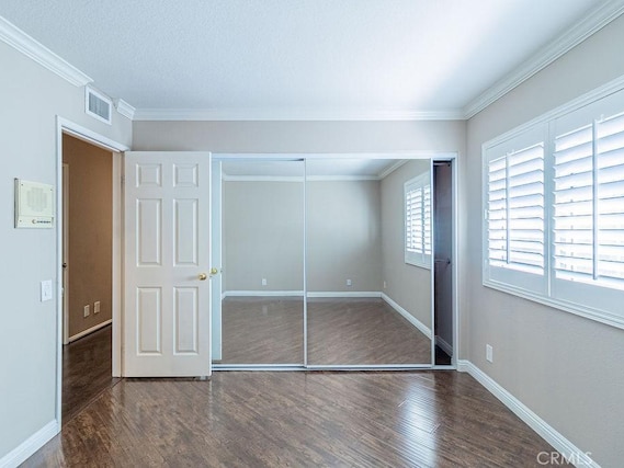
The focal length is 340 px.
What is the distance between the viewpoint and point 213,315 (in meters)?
3.58

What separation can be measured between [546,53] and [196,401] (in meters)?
3.66

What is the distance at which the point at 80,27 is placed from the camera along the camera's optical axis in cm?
204

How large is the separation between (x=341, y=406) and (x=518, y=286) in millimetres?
1673

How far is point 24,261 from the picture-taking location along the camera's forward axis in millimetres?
2155

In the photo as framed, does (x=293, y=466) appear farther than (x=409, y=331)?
No

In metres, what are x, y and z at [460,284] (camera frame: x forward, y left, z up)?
(3.56, -1.51, -0.52)

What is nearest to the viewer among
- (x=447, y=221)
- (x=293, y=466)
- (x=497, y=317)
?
(x=293, y=466)

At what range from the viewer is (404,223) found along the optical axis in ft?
12.4

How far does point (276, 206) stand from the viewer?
3895mm

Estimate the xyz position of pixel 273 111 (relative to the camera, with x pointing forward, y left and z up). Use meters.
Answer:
(3.47, 0.39, 1.24)

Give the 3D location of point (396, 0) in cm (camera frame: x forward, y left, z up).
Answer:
(182, -44, 122)

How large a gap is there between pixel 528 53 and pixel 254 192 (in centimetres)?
269

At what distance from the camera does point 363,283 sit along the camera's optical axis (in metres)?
3.94

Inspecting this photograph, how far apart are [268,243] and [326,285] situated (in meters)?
0.81

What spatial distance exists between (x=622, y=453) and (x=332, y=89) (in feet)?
9.84

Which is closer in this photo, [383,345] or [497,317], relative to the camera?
[497,317]

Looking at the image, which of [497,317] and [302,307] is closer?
[497,317]

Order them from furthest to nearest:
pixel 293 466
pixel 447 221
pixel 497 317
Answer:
pixel 447 221
pixel 497 317
pixel 293 466

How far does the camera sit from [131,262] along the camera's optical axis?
3.30 meters

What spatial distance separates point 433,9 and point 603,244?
1.58 metres

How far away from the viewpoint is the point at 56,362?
2.44m

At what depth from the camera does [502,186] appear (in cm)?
290
